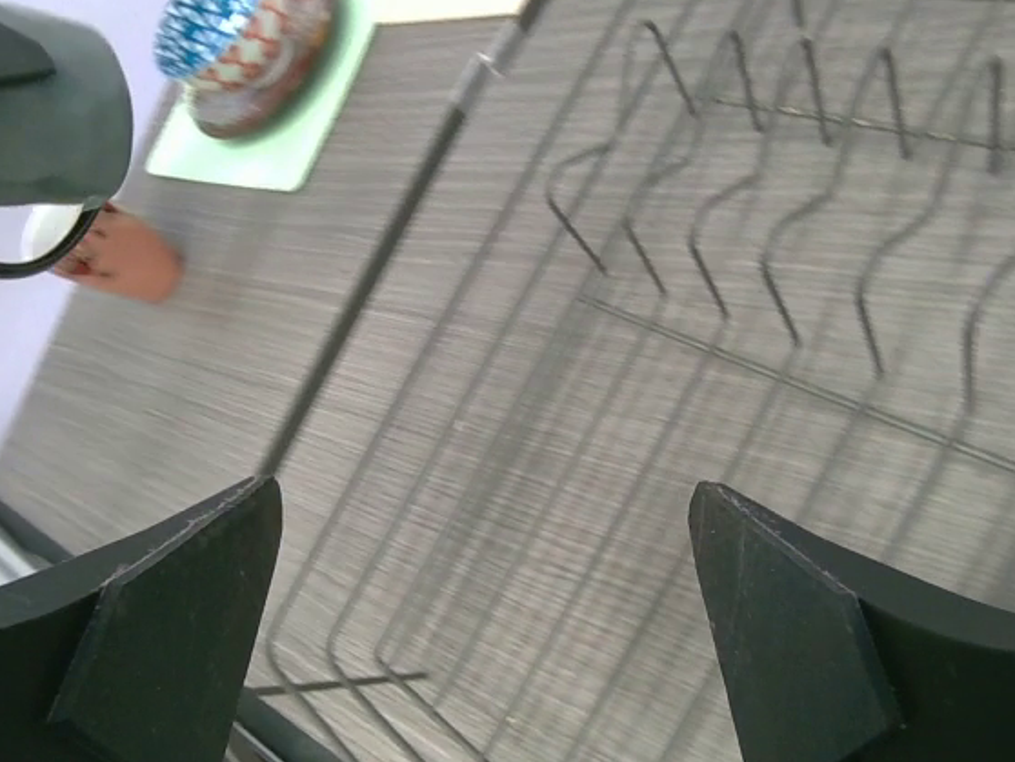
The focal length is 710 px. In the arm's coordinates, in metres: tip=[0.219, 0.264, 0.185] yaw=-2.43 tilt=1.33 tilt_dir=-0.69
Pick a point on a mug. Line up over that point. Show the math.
Mug: at (44, 142)
Going straight down, the gripper lands at: (714, 603)
Offset right in the image ≈ -0.209 m
Offset up in the image ≈ 0.183 m
Image right, in the arm's axes = (cos(yaw), sin(yaw)) = (cos(-2.43), sin(-2.43)) = (-0.757, -0.653)
Image up, in the arm's axes = (-sin(yaw), cos(yaw)) = (0.653, -0.757)
Move = offset right * image right + offset up * image up = -0.209 * (-0.757, -0.653) + 0.183 * (0.653, -0.757) = (0.278, -0.002) m
Target = tip + move = (0.219, 0.264) + (0.278, -0.002) = (0.497, 0.262) m
Length of the move = sqrt(0.278^2 + (-0.002)^2) = 0.278 m
Lined up already (within 0.02 m)? 0.278 >= 0.02, so no
